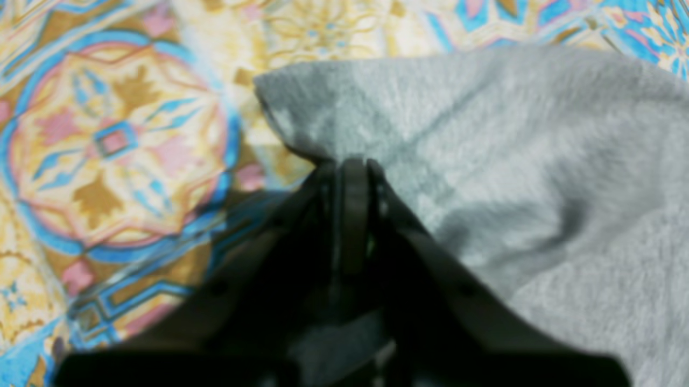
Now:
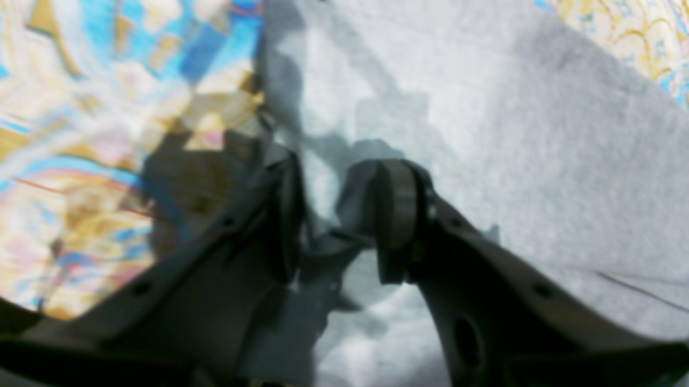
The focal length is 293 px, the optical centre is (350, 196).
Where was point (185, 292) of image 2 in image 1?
on the gripper
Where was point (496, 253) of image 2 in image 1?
on the gripper
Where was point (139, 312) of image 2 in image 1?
on the gripper
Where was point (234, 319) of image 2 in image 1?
on the gripper
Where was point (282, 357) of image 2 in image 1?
out of view
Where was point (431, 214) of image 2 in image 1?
on the gripper
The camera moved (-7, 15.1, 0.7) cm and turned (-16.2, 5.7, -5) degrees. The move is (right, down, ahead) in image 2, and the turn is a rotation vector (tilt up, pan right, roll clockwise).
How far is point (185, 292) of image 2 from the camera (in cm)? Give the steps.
Same point in image 1: it moves with the camera, so can't triangulate
Depth by eye ≈ 6.2 cm
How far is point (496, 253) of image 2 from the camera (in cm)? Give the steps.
Same point in image 1: it moves with the camera, so can't triangulate
Depth by eye ≈ 6.9 cm
